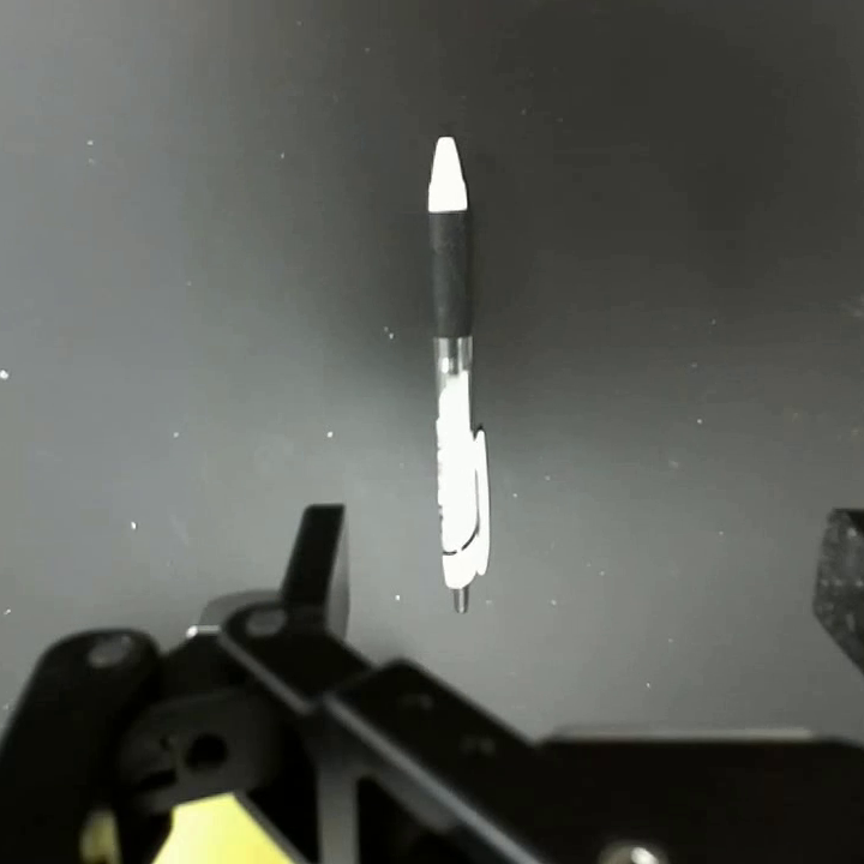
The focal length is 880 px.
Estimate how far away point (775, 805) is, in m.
0.086
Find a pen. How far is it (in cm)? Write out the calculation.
Pixel: (459, 439)
Edge pixels: (445, 137), (468, 603)
Size in the image = sqrt((468 - 445)**2 + (603 - 137)**2) = 467 px
Real size ~ 13.9 cm
Distance = focal length * real size / size in the image = 880 * 13.9 / 467 = 26.2 cm
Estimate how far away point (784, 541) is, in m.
0.268
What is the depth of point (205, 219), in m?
0.250
